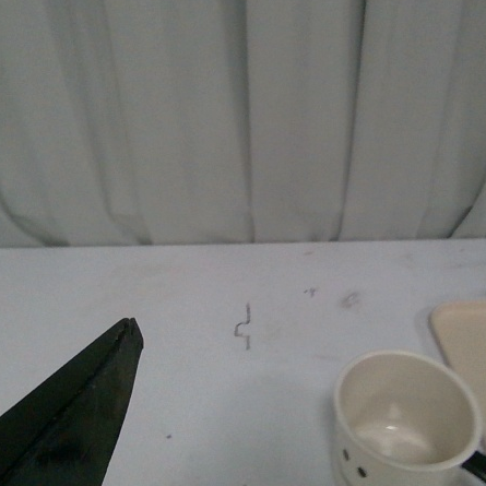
Placing a thin print of this photo face up on a lightbox and looking down, which side would the handle appear on: right or left? Right.
Hooking the handle and towing it rightward across the picture would take it which way, toward the centre or away from the centre? Away from the centre.
Someone directly behind the camera, looking where it looks, wants to face the mug. Should they turn left or right? Right.
